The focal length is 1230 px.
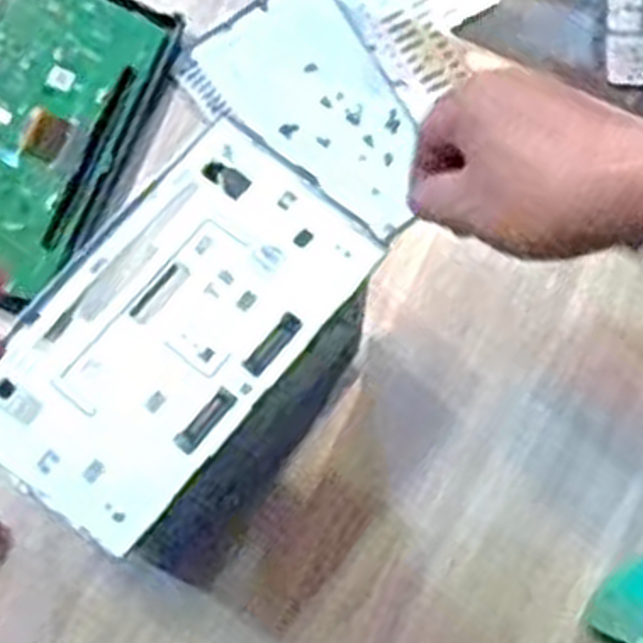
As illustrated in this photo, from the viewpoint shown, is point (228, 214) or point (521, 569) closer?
point (228, 214)

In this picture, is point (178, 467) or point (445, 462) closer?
point (178, 467)

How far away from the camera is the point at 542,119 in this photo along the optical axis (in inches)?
18.25

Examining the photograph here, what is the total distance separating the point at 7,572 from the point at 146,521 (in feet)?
0.65

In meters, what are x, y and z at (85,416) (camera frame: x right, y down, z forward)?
(-0.111, 0.045, 0.579)

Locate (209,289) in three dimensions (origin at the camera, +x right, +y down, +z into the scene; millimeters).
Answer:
(-54, -16, 597)

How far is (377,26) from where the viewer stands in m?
0.80

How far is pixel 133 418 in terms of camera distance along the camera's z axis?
578mm

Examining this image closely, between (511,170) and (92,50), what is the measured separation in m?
0.39

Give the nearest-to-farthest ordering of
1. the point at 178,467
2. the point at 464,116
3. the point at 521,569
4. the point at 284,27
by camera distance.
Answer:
the point at 464,116 < the point at 178,467 < the point at 521,569 < the point at 284,27

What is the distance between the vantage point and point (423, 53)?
79.2 centimetres

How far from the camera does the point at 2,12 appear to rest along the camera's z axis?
0.76 meters

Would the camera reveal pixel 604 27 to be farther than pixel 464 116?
Yes

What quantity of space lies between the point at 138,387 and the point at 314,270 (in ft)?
0.34

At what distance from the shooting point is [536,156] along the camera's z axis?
45.9 cm

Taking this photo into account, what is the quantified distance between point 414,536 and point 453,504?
0.098ft

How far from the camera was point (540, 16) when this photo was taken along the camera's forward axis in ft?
2.64

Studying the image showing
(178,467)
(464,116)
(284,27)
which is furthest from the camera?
(284,27)

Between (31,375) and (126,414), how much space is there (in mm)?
50

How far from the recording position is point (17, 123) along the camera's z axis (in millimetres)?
757

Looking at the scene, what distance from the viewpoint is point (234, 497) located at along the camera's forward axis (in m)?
0.72

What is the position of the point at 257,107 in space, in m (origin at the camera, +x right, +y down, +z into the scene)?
(-0.041, -0.137, 0.784)

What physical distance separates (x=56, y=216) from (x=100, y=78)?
0.09 metres
